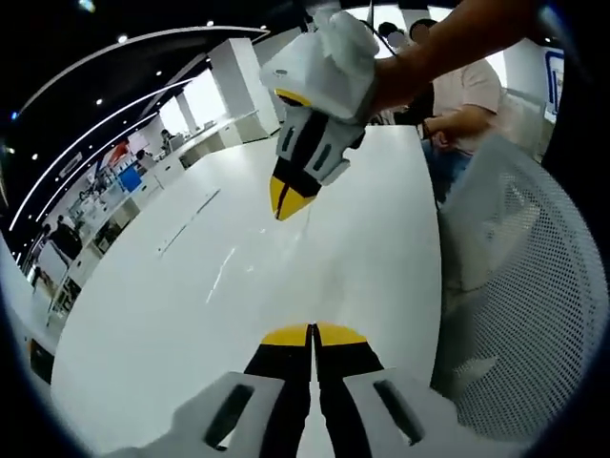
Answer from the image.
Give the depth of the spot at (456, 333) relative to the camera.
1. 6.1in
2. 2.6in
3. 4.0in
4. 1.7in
1. 6.1in
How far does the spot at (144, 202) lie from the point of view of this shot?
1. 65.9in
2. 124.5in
1. 65.9in
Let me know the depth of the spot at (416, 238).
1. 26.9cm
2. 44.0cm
1. 26.9cm
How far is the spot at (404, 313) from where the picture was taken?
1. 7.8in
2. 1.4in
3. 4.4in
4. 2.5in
1. 7.8in
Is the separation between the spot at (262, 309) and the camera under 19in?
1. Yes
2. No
1. Yes
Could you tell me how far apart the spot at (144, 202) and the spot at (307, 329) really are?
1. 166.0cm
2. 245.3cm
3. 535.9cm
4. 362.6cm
2. 245.3cm
